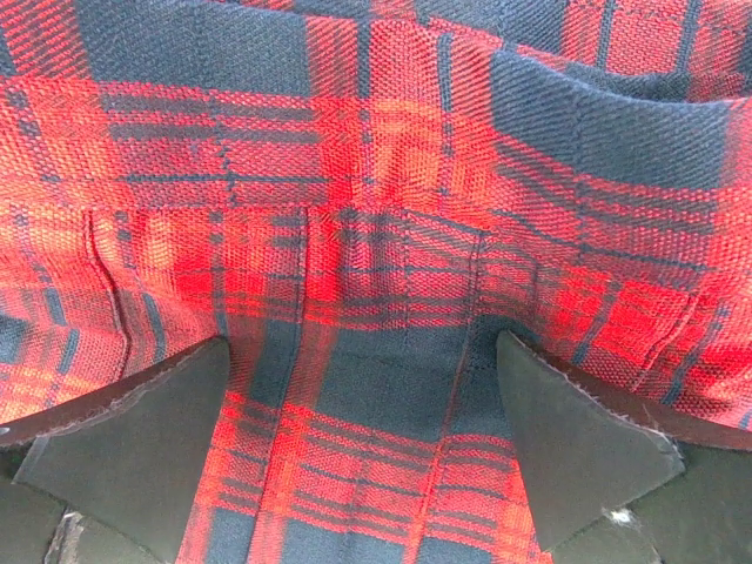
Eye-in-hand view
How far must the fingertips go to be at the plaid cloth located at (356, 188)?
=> 0.051 metres from the fingertips.
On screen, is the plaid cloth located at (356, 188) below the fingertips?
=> No.
